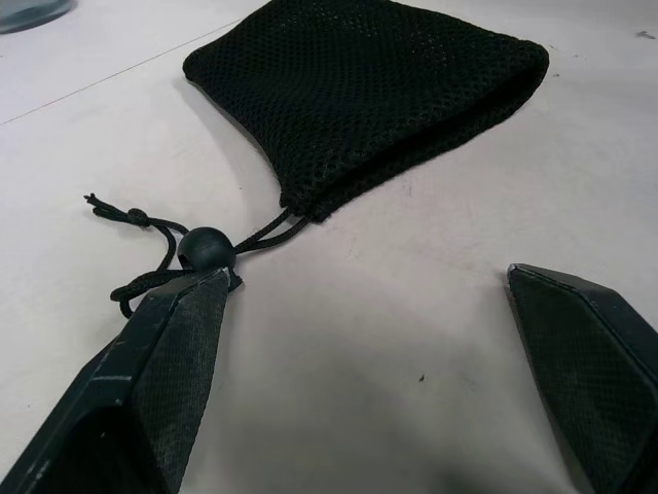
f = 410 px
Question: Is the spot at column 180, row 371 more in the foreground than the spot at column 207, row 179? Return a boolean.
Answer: True

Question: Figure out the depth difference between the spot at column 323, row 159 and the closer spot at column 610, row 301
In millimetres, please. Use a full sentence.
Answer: From the viewpoint, the spot at column 323, row 159 is farther than the spot at column 610, row 301 by approximately 53 mm.

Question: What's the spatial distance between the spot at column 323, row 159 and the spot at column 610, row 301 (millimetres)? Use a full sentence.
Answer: The real-world distance between the spot at column 323, row 159 and the spot at column 610, row 301 is approximately 82 mm.

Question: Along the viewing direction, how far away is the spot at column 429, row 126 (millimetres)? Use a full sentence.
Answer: The distance from the camera to the spot at column 429, row 126 is 130 mm.

